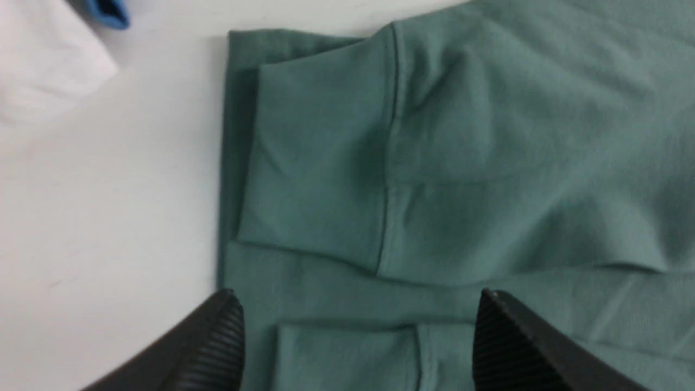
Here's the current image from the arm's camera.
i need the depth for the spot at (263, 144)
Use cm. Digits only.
19.3
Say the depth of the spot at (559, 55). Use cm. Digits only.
20.5
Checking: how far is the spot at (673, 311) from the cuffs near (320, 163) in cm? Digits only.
14.9
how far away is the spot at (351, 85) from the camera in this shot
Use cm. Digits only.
19.3
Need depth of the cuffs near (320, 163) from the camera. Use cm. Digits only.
19.2
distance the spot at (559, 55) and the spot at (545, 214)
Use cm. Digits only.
6.8
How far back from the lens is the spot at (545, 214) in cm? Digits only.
19.5
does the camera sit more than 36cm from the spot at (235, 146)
No
